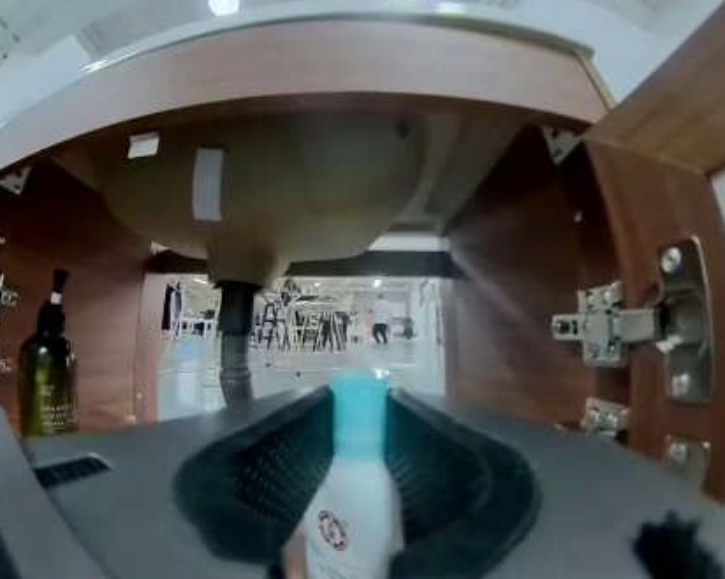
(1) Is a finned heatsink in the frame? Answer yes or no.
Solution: no
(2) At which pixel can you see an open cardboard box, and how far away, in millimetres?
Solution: I'd need a view that shows the open cardboard box, and this one doesn't.
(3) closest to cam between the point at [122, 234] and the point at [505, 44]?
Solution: the point at [505, 44]
